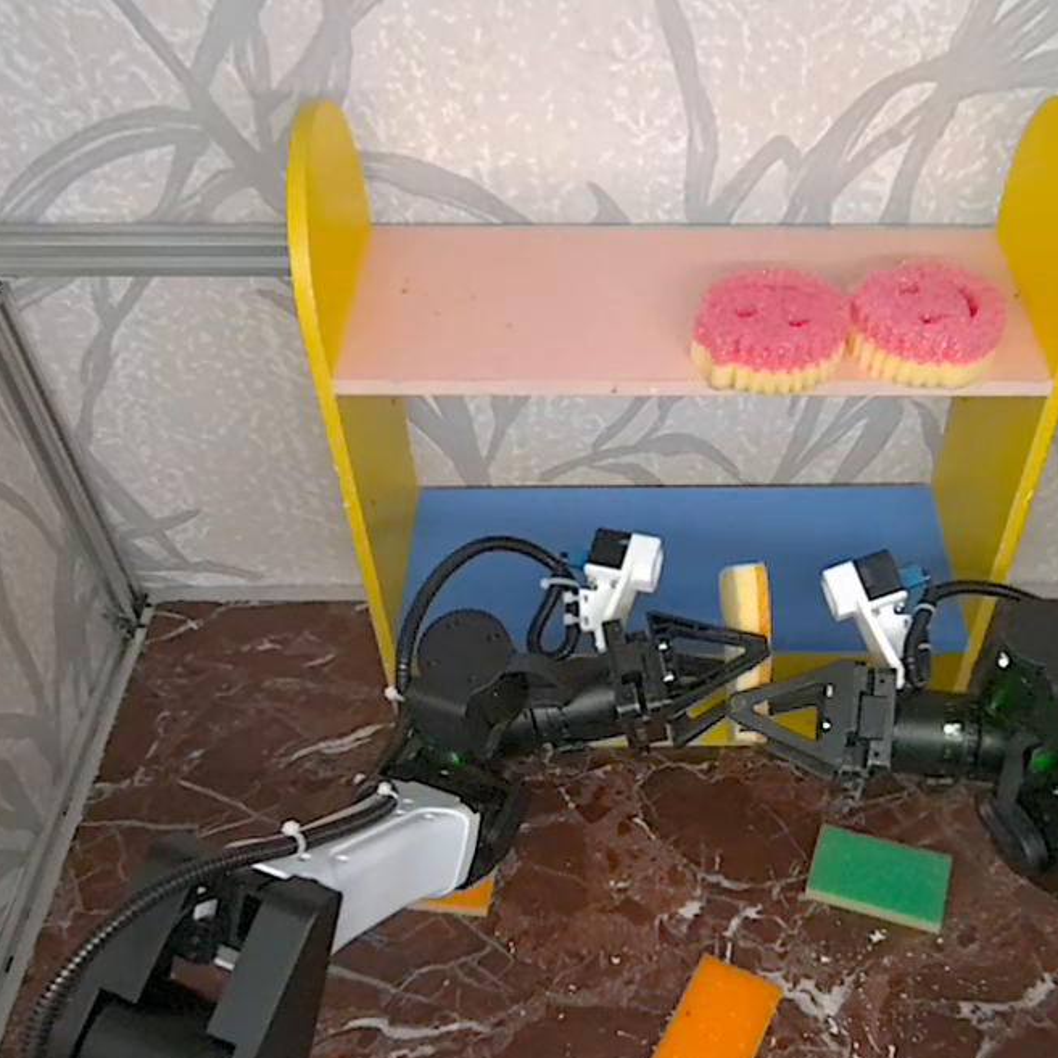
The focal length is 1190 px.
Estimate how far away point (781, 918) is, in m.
1.003
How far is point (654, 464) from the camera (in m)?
1.162
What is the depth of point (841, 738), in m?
0.714
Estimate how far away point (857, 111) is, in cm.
90.7
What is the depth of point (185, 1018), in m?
0.521
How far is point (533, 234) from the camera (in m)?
0.968
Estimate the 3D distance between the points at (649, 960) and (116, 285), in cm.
72.3
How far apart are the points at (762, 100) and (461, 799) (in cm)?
58.4
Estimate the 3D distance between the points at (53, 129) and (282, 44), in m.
0.196
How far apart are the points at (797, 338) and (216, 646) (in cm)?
70.8
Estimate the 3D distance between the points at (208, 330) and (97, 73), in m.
0.216
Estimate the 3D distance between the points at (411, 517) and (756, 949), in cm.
50.7
